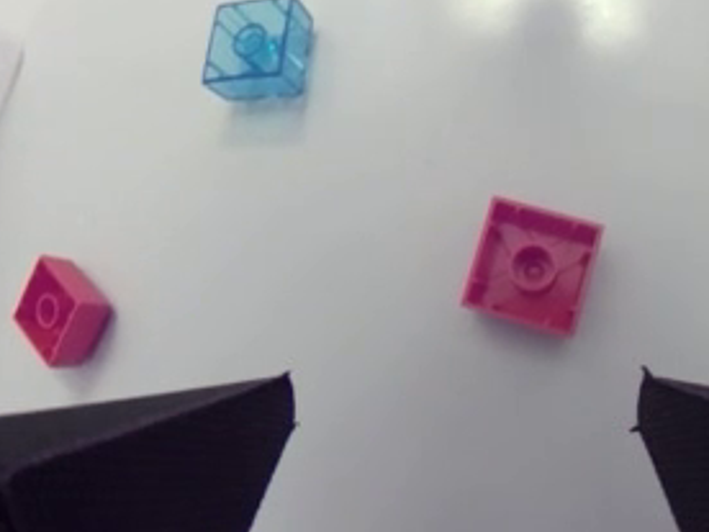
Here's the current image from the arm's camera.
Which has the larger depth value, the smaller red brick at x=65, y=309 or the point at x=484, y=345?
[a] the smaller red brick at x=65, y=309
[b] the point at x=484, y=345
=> [a] the smaller red brick at x=65, y=309
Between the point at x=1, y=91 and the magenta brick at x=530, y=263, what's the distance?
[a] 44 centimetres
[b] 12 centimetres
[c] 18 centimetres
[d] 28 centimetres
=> [d] 28 centimetres
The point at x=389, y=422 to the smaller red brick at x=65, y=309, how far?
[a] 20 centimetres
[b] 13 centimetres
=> [b] 13 centimetres
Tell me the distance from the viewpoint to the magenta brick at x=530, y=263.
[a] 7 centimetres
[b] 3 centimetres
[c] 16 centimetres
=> [c] 16 centimetres
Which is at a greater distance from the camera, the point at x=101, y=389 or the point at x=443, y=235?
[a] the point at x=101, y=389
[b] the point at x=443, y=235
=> [a] the point at x=101, y=389
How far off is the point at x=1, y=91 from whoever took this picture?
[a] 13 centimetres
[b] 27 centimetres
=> [b] 27 centimetres
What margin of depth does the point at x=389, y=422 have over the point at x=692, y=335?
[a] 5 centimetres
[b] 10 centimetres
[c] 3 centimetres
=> [c] 3 centimetres
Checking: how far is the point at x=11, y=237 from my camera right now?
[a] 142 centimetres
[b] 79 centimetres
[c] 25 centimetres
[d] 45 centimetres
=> [c] 25 centimetres
